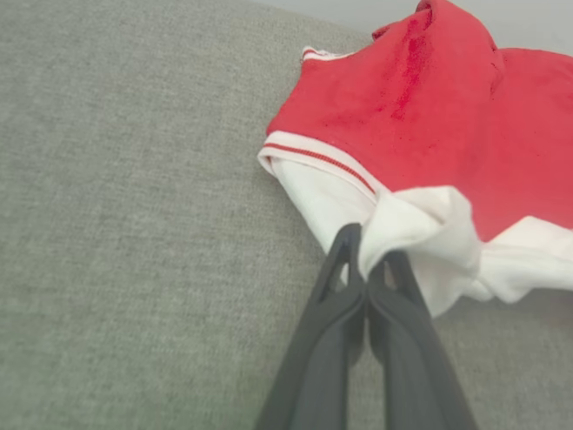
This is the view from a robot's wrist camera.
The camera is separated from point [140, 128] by 194 millimetres.
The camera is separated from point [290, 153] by 176 millimetres.
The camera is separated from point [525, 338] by 157 millimetres.
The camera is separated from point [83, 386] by 131 millimetres.
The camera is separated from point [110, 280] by 150 millimetres.
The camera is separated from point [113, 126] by 192 millimetres.
